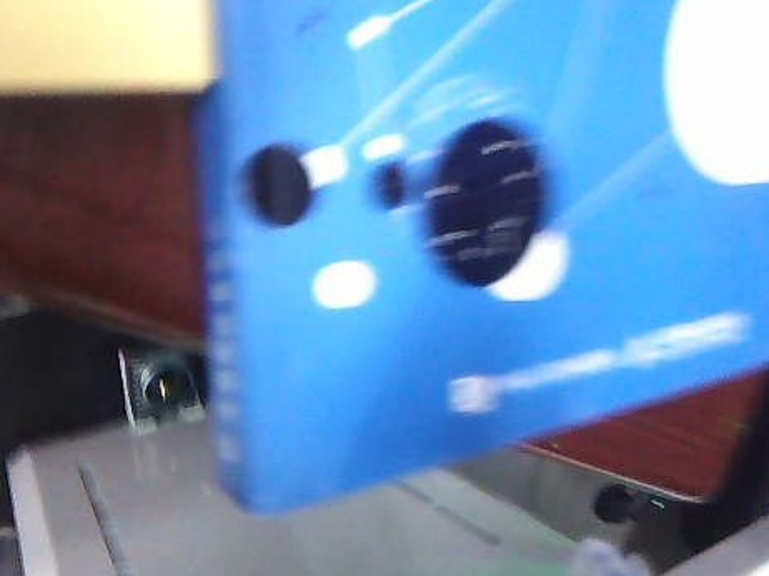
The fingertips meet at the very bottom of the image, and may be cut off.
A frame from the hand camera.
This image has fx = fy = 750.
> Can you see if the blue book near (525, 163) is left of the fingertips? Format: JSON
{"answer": false}
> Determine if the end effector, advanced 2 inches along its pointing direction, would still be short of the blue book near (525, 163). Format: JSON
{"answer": true}
